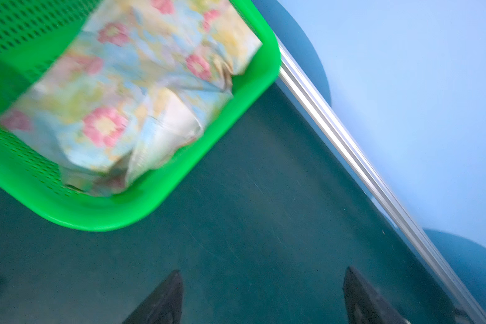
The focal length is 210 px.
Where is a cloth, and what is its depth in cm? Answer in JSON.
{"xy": [129, 96], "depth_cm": 25.8}
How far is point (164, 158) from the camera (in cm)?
29.1
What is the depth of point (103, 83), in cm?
25.8
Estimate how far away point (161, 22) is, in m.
0.32
